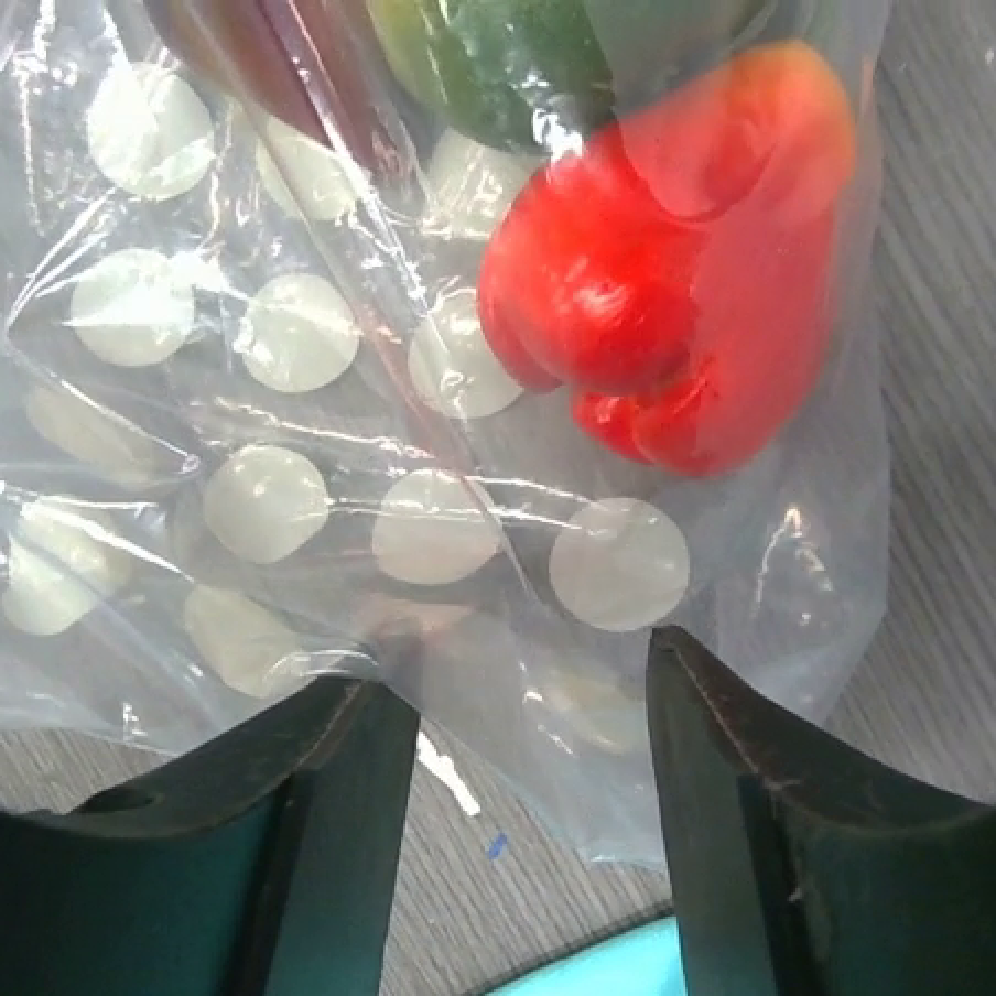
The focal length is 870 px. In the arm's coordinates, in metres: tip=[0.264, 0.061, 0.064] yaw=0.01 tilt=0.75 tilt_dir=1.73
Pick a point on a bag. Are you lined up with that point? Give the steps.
Bag: at (410, 342)
Where the gripper would land if lowered straight down: (566, 585)
Gap right in the image ≈ -0.036 m
Gap up in the image ≈ 0.056 m
Image right, in the arm's axes = (cos(yaw), sin(yaw)) = (cos(0.01), sin(0.01)) = (1.000, 0.010)
Image up, in the arm's axes = (-sin(yaw), cos(yaw)) = (-0.010, 1.000)
Move = gap right · image right + gap up · image up = -0.036 · (1.000, 0.010) + 0.056 · (-0.010, 1.000) = (-0.037, 0.056) m
Goal = tip + move = (0.264, 0.061) + (-0.037, 0.056) = (0.227, 0.117) m
Length of the move = √((-0.037)² + 0.056²) = 0.067 m
Lined up (within 0.02 m)? 0.067 ≥ 0.02, so no
